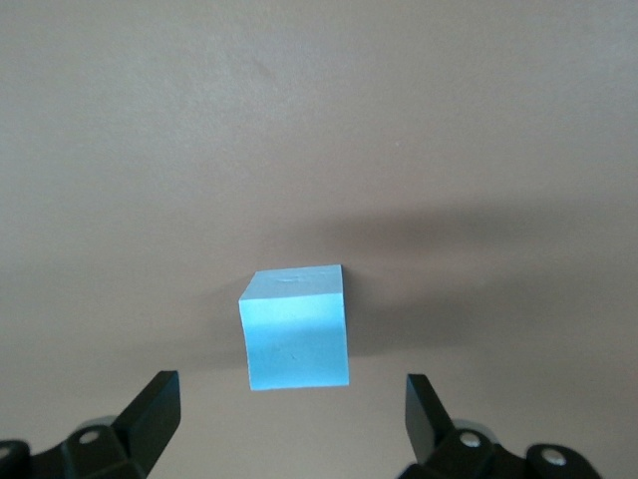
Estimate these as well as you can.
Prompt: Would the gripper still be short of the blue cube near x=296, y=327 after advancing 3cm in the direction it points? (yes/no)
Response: Yes

